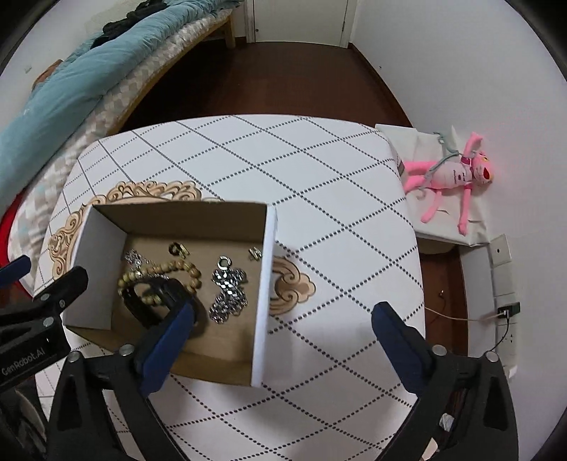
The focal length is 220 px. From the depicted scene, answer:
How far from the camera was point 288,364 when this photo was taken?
0.174m

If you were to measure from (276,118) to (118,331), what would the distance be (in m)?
0.342

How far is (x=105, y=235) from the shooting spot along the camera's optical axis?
172mm

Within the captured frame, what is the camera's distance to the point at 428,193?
0.570 meters

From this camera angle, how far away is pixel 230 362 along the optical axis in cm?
16.9

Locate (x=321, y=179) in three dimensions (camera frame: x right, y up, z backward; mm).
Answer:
(46, 72, -245)

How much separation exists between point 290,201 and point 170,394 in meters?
0.241

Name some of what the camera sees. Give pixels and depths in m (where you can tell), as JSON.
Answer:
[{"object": "open cardboard box", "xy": [264, 291], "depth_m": 0.127}, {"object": "table", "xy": [319, 177], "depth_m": 0.246}, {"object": "blue quilt", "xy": [71, 71]}, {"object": "wooden bead bracelet", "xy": [184, 266]}, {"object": "pink plush toy", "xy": [457, 177], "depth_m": 0.480}, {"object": "black band", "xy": [156, 287]}]

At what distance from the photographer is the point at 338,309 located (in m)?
0.193

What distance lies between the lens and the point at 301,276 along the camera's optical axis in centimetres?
20.4

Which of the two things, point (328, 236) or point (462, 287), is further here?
point (462, 287)

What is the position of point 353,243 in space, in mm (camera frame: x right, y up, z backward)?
(74, -3, -217)

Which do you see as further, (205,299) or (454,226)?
(454,226)

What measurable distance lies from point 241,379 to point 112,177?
0.322m

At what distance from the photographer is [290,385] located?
0.546 feet

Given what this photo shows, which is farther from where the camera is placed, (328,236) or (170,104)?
(170,104)

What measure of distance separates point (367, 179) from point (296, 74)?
4.318 feet

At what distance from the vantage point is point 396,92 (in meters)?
0.903
